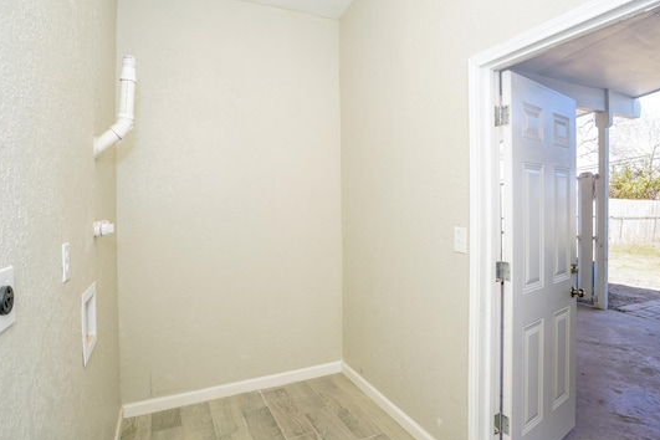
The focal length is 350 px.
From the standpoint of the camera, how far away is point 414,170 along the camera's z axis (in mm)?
2060

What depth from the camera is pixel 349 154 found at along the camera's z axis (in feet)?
9.12

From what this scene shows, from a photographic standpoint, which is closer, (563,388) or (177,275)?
(563,388)

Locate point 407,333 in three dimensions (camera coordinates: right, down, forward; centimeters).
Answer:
(48, 71, 219)

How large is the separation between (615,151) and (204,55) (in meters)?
7.77

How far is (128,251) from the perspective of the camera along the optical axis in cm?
233

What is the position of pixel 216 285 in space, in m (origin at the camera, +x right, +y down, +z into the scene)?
(-0.84, 0.48, 2.58)

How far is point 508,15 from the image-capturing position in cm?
143

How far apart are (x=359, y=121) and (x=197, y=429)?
2.36 m

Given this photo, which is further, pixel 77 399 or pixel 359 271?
pixel 359 271

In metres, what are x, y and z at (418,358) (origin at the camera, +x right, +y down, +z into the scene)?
(0.53, 0.83, 2.11)

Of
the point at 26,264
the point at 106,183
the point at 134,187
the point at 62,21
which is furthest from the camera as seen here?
the point at 134,187

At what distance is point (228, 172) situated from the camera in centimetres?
257

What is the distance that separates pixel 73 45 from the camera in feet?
3.85

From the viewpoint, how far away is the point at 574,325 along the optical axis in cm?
218

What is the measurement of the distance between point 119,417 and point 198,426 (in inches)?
19.3

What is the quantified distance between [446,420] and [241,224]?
71.5 inches

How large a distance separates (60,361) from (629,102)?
6.30 metres

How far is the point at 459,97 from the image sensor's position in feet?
5.64

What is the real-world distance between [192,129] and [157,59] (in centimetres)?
52

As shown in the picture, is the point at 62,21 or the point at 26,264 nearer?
the point at 26,264

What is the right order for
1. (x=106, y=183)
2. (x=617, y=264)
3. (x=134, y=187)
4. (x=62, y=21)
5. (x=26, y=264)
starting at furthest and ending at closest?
1. (x=617, y=264)
2. (x=134, y=187)
3. (x=106, y=183)
4. (x=62, y=21)
5. (x=26, y=264)

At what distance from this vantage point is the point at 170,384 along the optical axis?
8.14ft
